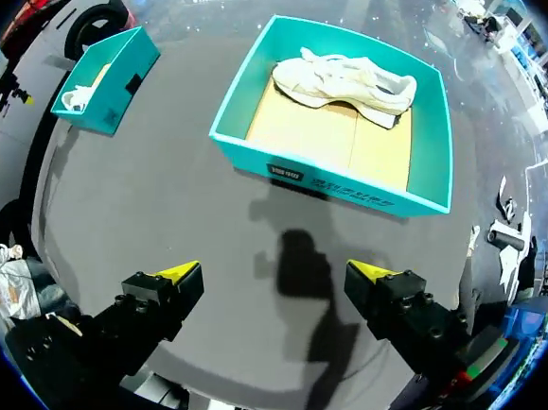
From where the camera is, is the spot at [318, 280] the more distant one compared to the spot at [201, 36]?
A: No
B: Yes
A: No
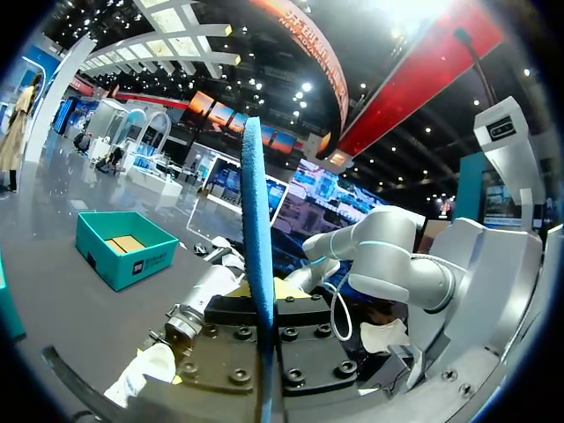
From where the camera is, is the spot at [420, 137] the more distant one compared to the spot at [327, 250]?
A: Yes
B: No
A: Yes
